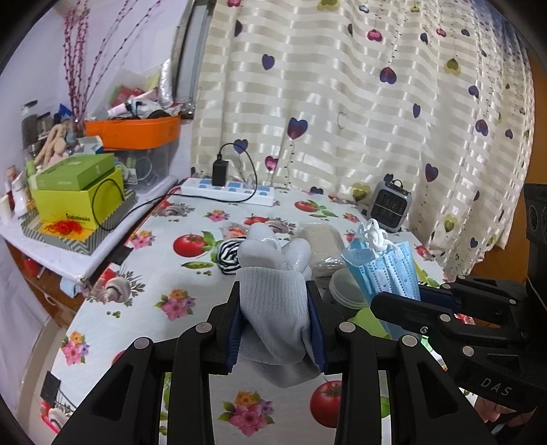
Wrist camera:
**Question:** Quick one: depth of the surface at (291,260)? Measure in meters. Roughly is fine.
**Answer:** It's 0.12 m away.

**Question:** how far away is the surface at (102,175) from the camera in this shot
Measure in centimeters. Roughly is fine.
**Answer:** About 36 cm.

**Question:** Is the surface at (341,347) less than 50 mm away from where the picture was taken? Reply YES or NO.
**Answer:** NO

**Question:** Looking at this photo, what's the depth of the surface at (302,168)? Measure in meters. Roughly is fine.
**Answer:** Close to 0.63 m.

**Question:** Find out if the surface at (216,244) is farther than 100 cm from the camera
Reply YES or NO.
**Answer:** NO

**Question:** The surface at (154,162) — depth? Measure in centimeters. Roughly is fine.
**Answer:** About 53 cm.

